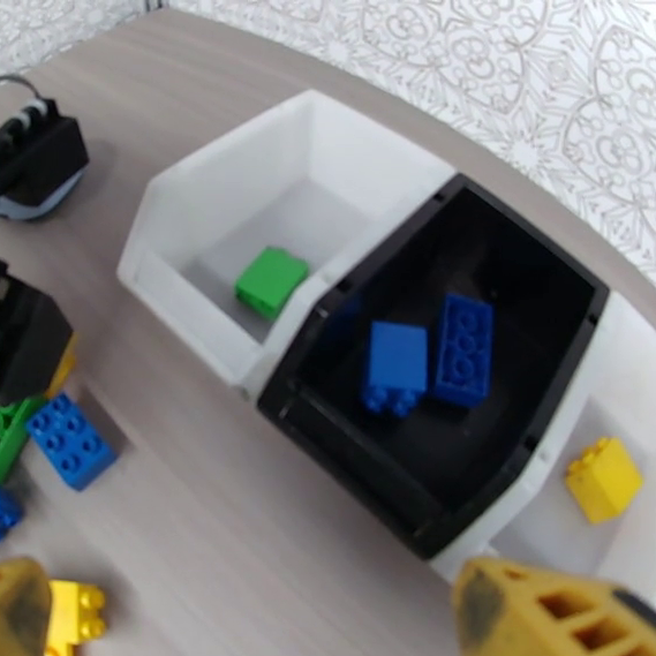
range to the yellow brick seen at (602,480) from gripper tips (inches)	9.2
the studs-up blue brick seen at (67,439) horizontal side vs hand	left
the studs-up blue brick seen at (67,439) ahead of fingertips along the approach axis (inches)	5.6
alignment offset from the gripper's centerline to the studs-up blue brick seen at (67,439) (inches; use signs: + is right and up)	-4.3, -2.9
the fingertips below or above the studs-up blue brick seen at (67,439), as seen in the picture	below
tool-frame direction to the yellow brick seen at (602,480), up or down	down
